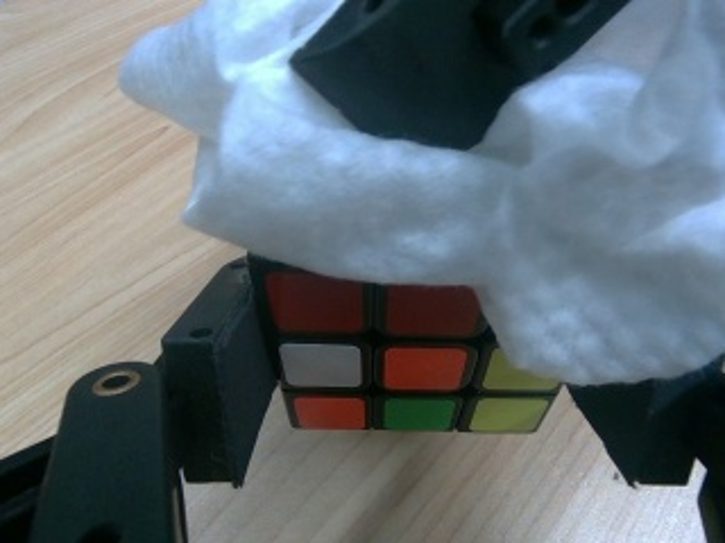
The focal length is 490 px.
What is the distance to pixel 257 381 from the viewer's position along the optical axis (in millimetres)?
82

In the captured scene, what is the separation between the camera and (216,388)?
68 mm

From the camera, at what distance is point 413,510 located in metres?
0.139

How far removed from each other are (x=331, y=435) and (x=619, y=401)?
0.097m

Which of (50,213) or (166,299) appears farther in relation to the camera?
(50,213)

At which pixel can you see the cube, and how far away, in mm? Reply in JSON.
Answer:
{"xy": [393, 367], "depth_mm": 84}

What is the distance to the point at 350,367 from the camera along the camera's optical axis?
0.085 metres

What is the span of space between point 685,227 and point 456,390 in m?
0.049

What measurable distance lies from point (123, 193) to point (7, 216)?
4.9 centimetres

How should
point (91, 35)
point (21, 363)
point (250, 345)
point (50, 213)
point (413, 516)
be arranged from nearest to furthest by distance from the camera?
point (250, 345), point (413, 516), point (21, 363), point (50, 213), point (91, 35)

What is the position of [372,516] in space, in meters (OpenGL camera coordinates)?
(0.003, -0.070, -0.138)

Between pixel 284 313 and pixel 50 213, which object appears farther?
pixel 50 213

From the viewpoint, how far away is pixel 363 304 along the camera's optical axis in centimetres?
7.8

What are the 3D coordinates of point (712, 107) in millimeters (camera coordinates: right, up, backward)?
(32, 15, -44)

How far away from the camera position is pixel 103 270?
0.193 metres

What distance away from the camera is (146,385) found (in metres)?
0.065

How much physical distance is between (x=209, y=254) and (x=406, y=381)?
5.15 inches

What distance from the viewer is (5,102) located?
10.18 inches

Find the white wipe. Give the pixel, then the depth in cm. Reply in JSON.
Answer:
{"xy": [529, 227], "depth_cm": 5.4}
